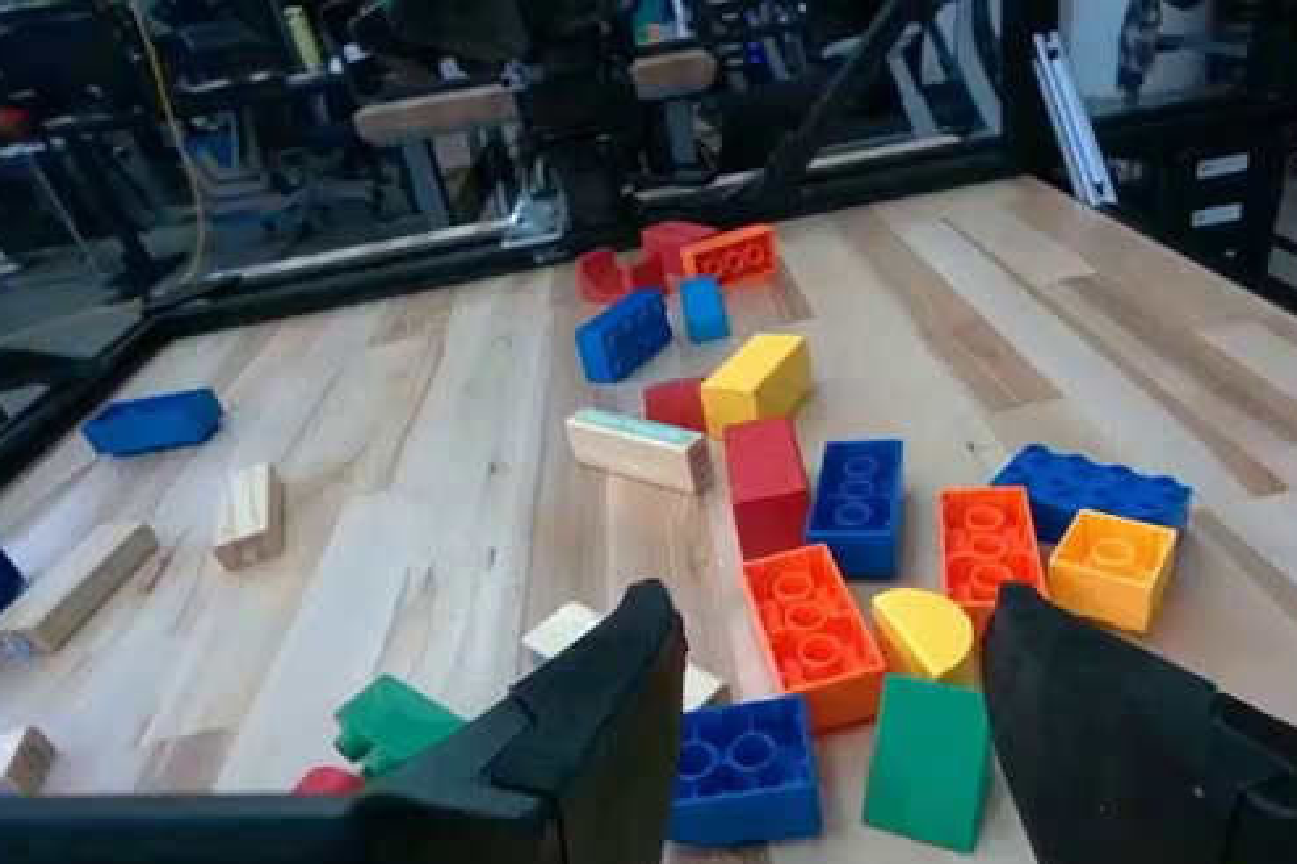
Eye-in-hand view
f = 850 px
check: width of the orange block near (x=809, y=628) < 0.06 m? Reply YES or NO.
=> YES
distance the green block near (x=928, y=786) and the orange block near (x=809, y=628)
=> About 5 cm.
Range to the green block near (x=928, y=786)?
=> Roughly 21 cm.
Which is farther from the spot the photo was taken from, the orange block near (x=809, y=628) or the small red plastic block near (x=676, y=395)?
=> The more distant is the small red plastic block.
